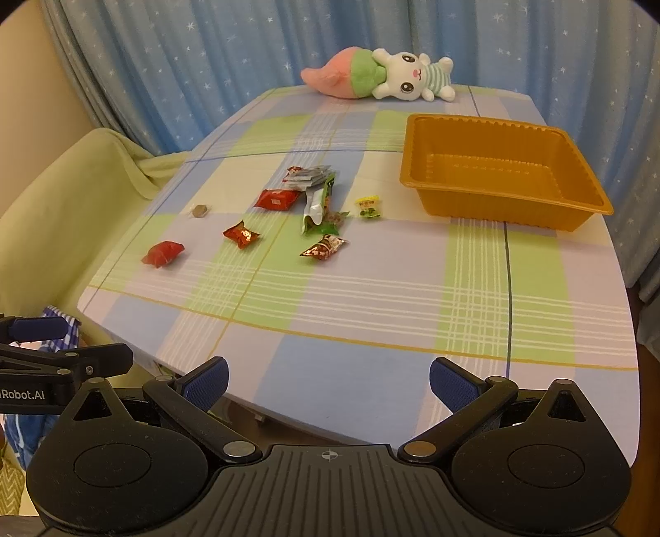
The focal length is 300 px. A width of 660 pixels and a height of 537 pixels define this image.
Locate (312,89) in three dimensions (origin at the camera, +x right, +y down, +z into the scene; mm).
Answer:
(-48, -561, 757)

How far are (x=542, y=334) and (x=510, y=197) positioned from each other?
0.15 meters

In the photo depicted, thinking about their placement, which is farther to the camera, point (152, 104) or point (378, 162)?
point (152, 104)

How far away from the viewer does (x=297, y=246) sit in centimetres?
38.7

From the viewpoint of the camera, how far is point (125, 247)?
47.9 cm

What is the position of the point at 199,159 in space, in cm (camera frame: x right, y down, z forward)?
(-29.6, -28.9, 62.1)

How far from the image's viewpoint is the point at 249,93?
945mm

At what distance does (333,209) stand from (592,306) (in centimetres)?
35.7

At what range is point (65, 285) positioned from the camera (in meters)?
0.98

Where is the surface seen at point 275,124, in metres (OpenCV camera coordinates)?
(-0.126, -0.377, 0.645)

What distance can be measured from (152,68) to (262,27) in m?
0.57

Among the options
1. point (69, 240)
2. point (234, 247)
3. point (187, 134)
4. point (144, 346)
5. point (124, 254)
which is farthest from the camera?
point (187, 134)

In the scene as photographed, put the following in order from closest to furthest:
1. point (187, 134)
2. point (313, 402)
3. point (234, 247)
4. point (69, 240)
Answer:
point (313, 402) < point (234, 247) < point (69, 240) < point (187, 134)

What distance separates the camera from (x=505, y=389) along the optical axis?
79 mm

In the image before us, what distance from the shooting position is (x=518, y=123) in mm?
378

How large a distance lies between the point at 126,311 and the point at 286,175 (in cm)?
31.9

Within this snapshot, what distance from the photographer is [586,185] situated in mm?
289

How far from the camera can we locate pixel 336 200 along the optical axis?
0.43 metres

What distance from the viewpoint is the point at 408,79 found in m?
0.56

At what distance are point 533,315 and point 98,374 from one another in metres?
0.36

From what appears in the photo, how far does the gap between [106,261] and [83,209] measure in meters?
0.91

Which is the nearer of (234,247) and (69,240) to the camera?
(234,247)

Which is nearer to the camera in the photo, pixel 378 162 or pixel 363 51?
pixel 378 162
